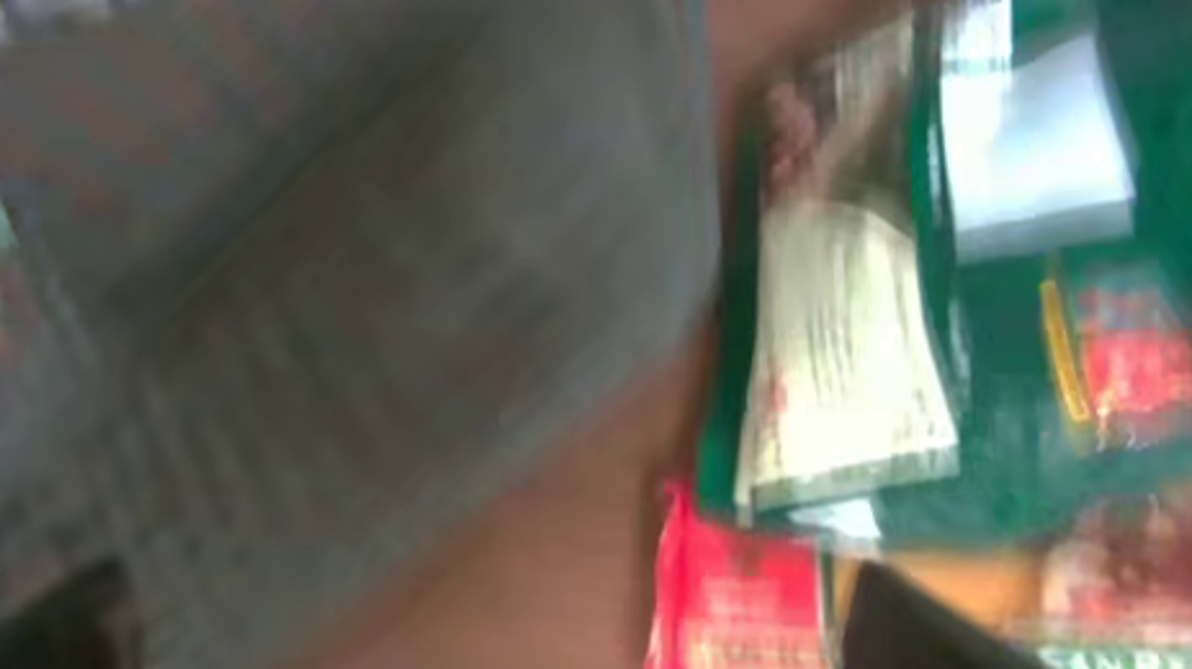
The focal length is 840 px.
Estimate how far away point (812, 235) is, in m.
0.30
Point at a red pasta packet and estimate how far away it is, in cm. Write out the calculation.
Location: (732, 634)
Edge pixels: (655, 609), (822, 609)
Size in pixels = 822 − 655 = 167 px
True size ≈ 6.1 cm
Distance from the camera = focal length × true size / size in pixels = 840 × 6.1 / 167 = 30.7 cm
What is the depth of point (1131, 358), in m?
0.21
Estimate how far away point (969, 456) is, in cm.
24.2
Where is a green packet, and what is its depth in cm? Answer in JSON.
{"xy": [1118, 171], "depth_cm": 23.9}
